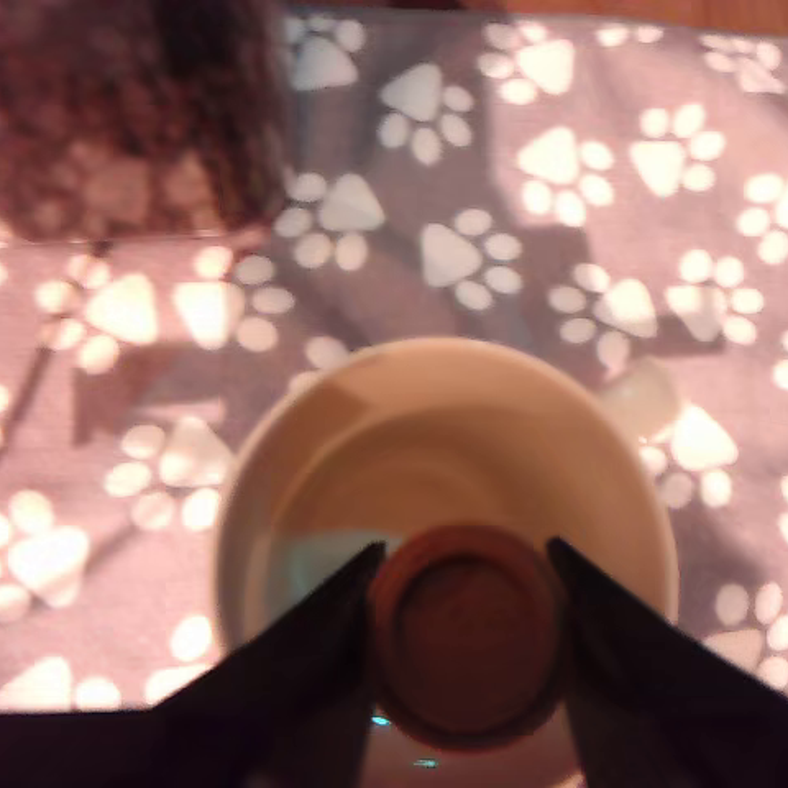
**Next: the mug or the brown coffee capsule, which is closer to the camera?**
the brown coffee capsule

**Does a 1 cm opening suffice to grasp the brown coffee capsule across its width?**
no

